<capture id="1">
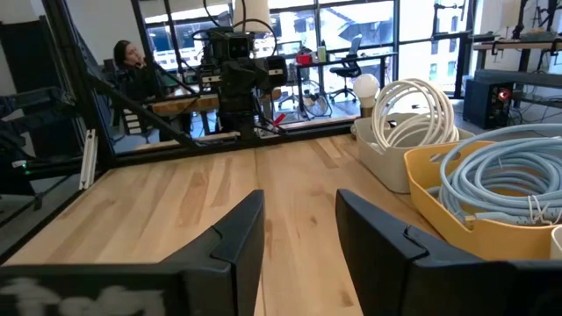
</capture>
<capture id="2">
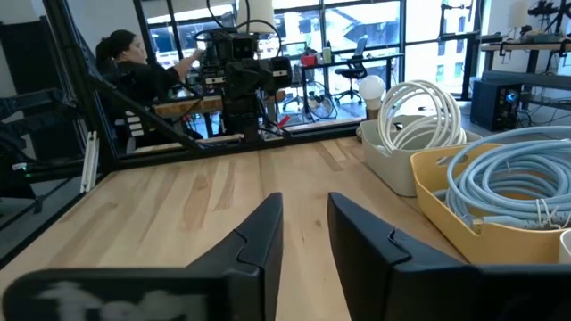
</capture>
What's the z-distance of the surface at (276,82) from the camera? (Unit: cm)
Around 59.5 centimeters

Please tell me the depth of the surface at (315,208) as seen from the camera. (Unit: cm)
Around 45.3 centimeters

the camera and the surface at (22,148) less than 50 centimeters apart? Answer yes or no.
No

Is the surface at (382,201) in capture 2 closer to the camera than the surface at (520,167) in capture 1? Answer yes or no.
No

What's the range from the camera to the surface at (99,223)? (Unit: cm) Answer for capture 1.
Around 47.3 centimeters

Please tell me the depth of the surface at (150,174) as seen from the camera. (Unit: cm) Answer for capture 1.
Around 65.5 centimeters

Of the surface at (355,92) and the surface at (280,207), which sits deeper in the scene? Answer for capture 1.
The surface at (355,92)

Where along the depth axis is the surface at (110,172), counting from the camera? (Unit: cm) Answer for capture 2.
Around 71.7 centimeters

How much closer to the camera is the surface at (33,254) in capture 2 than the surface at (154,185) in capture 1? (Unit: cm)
17.3 centimeters

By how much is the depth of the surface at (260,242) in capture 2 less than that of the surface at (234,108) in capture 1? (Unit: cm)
64.5 centimeters

